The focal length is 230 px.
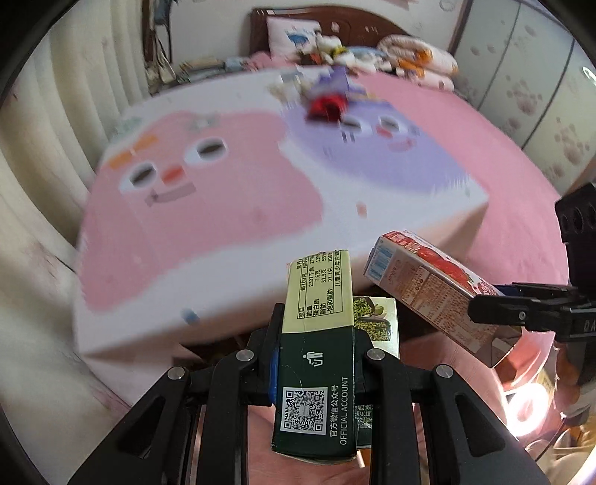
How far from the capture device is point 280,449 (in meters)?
0.059

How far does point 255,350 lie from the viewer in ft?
0.271

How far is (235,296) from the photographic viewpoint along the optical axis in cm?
18.1

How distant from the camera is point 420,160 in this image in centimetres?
31.1

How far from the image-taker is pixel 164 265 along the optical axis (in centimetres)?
18.1

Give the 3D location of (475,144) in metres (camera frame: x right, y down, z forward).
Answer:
(0.817, -0.534, 0.796)

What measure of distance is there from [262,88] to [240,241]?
0.415 metres

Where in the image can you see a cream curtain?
[37, 131]

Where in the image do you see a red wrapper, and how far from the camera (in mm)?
(328,106), 333 mm

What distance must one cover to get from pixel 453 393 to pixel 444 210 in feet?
0.884

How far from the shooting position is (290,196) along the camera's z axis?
0.236 m

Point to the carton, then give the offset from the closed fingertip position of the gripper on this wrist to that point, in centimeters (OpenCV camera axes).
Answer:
(421, 295), offset (7.4, -0.8, 0.5)

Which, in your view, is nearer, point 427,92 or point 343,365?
point 343,365

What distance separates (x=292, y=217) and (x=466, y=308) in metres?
0.171

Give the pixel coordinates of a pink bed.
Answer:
(503, 149)

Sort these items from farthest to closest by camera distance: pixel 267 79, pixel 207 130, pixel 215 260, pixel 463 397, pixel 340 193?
pixel 267 79
pixel 207 130
pixel 340 193
pixel 215 260
pixel 463 397

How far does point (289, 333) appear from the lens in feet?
0.295

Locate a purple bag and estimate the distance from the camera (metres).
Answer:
(335, 80), 0.329 metres

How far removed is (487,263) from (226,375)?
0.587 metres

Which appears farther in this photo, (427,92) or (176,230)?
(427,92)

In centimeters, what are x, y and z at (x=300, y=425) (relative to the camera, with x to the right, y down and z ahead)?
(-0.3, 6.0, 6.4)

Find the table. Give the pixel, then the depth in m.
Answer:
(224,224), 0.210 m

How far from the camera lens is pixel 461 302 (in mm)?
117
